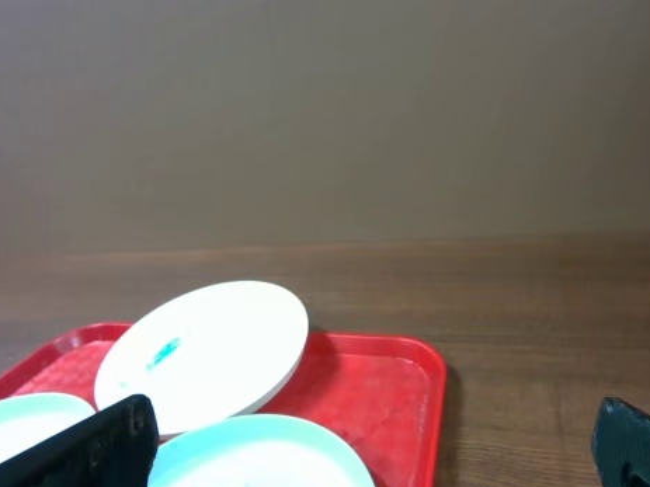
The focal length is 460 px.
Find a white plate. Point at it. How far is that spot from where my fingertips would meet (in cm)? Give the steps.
Where the fingertips would meet: pixel (373, 418), depth ~ 9.5 cm
White plate: pixel (205, 355), depth ~ 42.5 cm
Ahead = object depth - fingertip depth = 42.5 - 9.5 = 33.0 cm
Right of the fingertips ~ -15.8 cm
Down from the fingertips ~ 6.3 cm
Total distance = sqrt(ahead**2 + right**2 + down**2) = sqrt(33.0**2 + (-15.8)**2 + 6.3**2) = 37.1 cm
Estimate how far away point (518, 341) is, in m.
0.408
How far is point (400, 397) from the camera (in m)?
0.357
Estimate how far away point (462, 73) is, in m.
0.528
